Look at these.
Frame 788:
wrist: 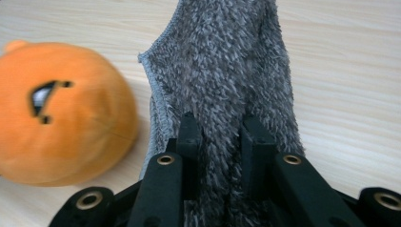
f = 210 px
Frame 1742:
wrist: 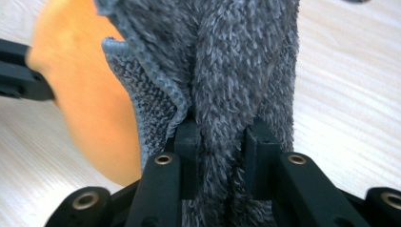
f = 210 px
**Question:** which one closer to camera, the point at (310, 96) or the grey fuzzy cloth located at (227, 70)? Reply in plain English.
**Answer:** The nearer one is the grey fuzzy cloth located at (227, 70).

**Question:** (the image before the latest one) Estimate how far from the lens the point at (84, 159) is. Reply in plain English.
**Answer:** The camera is 15.7 centimetres from the point at (84, 159).

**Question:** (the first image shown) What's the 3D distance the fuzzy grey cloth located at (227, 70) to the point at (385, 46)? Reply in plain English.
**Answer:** I get 25.9 centimetres.

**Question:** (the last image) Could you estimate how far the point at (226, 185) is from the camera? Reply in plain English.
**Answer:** The camera is 8.4 centimetres from the point at (226, 185).

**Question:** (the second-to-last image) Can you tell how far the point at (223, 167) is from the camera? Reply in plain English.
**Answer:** 8.3 centimetres, roughly.

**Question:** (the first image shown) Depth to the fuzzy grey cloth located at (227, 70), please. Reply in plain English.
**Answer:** Somewhere near 9.1 centimetres.

